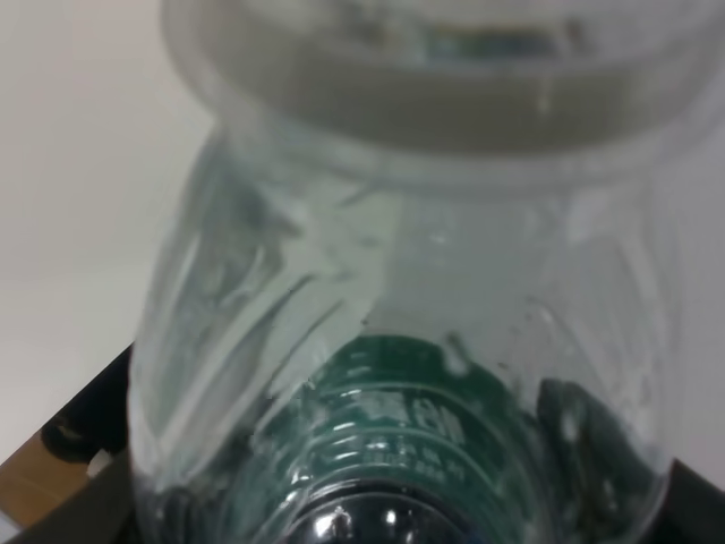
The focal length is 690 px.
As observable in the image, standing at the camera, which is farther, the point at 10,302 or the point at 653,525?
the point at 10,302

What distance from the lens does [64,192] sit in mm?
273

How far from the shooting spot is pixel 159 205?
1.078ft

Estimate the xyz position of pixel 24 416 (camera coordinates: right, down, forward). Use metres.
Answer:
(-0.174, 0.074, 0.355)

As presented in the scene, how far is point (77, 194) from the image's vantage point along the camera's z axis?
11.00 inches

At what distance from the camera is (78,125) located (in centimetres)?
25.6

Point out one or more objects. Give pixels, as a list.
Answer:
- bottle [397,341]

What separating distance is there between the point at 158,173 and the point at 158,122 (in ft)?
0.096

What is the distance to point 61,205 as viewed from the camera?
277 mm

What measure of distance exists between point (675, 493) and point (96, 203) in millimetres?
257

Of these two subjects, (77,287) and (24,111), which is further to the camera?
(77,287)

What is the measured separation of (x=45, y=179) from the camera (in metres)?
0.261

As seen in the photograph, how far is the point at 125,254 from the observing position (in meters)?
0.333

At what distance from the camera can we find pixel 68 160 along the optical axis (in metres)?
0.263

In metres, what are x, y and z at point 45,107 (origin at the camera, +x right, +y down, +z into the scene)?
(-0.109, -0.056, 0.238)

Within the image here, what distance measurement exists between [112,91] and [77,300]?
0.114m

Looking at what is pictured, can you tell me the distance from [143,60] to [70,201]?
6.4cm

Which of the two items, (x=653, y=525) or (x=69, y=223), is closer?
(x=653, y=525)
